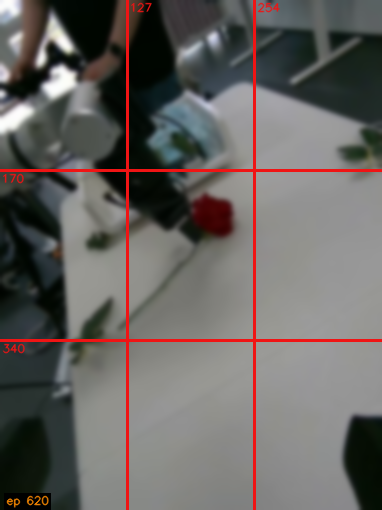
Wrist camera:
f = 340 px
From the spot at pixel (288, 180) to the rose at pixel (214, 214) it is 6.8 inches.
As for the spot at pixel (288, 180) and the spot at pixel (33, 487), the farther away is the spot at pixel (288, 180).
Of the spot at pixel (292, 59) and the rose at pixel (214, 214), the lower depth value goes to the rose at pixel (214, 214).
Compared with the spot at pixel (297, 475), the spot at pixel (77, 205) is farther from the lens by 27.7 inches.
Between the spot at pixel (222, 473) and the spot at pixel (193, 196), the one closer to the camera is the spot at pixel (222, 473).
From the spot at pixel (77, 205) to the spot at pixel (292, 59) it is 105.6 inches.
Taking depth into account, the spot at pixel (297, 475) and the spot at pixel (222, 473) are 3.3 inches apart.
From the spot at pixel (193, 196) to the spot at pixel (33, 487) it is 28.6 inches.
